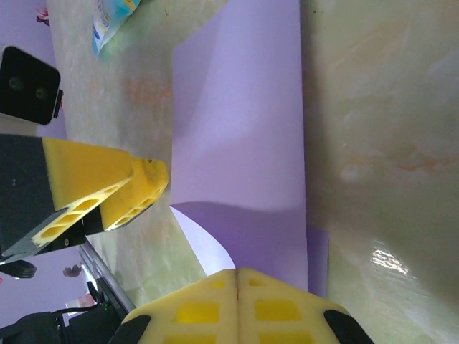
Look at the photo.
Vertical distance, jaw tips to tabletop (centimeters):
4.3
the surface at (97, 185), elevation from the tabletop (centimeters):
6.5
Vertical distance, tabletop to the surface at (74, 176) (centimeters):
7.4
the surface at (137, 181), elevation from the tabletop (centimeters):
3.1
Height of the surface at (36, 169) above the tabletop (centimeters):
8.8
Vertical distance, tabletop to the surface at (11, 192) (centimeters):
9.8
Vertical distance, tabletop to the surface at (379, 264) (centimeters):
0.0
